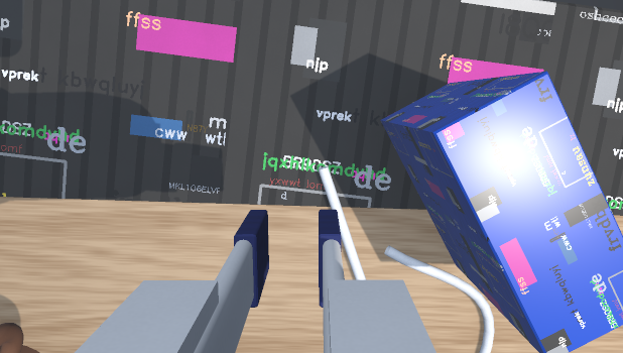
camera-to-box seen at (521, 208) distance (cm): 15.4
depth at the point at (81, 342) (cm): 26.5
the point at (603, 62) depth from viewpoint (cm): 24.4
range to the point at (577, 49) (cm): 24.2
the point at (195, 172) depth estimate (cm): 24.9
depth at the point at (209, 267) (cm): 25.9
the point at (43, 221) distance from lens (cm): 25.0
